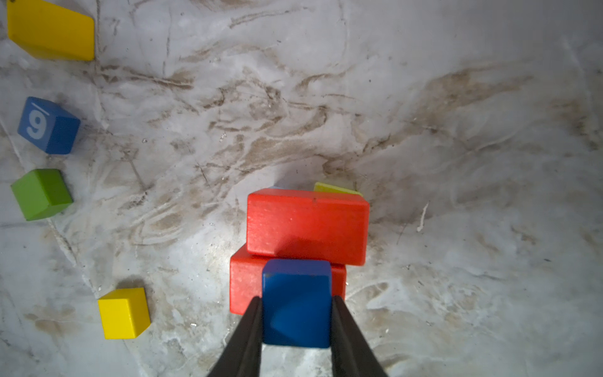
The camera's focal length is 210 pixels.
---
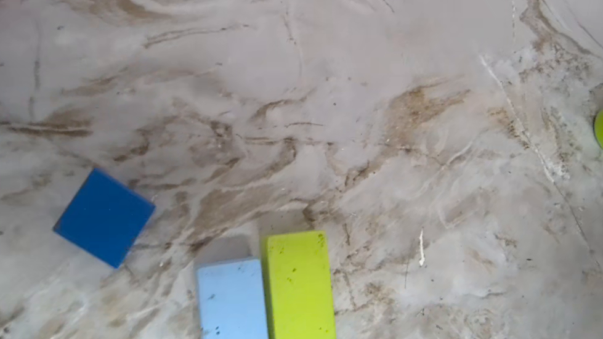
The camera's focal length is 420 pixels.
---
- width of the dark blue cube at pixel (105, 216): 0.030 m
